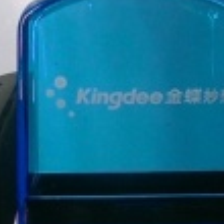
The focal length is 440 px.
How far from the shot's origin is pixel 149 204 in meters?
0.086

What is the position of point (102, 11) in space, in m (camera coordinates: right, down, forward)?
(-0.002, -0.019, 0.084)

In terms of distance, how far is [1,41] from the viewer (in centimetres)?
24.5

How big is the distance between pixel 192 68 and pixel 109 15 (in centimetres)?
1.9

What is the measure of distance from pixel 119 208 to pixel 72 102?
2.2 cm

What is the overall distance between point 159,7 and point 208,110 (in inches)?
0.87

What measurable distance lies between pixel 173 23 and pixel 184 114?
0.058 feet

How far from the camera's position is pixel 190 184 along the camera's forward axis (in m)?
0.087

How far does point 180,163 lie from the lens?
0.284ft

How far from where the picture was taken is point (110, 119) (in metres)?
0.086

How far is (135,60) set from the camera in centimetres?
8.5

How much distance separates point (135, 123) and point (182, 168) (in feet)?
0.041

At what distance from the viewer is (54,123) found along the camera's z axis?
8.5 centimetres

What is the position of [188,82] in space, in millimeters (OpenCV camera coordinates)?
(15, -6, 86)

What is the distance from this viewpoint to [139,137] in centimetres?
8.6

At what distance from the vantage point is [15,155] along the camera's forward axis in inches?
3.42

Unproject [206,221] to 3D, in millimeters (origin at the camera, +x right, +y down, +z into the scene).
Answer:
(18, 21, 86)
